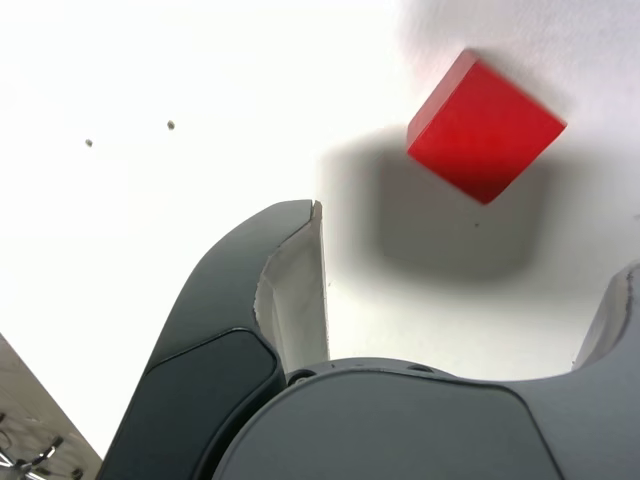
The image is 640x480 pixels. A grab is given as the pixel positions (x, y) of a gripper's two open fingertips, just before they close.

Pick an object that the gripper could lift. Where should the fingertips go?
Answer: [[400, 66], [538, 171]]

